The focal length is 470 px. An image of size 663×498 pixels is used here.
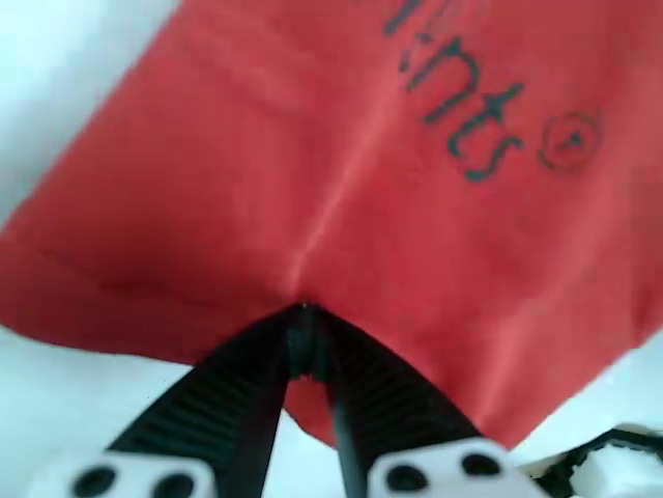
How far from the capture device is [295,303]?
12.6cm

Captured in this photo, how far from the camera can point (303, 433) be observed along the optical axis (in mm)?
161

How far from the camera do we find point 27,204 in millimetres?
95

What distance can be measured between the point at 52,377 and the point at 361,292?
3.31 inches

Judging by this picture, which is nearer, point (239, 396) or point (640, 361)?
point (239, 396)

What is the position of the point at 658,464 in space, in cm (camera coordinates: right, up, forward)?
(15.7, -10.3, 22.3)

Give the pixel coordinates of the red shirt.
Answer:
[342, 187]

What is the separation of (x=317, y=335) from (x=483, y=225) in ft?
0.176

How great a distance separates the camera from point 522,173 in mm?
121

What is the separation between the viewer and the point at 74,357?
12.0cm

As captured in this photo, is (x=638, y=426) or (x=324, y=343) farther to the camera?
(x=638, y=426)

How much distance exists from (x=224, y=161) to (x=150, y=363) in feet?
0.200

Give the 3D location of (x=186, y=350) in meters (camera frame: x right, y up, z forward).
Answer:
(-0.039, -0.027, 0.126)

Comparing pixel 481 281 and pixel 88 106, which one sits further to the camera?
pixel 481 281

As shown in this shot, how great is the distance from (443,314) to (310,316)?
43 mm

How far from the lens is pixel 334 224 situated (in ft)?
0.387

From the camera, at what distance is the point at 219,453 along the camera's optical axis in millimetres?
81

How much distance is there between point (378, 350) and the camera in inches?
4.27
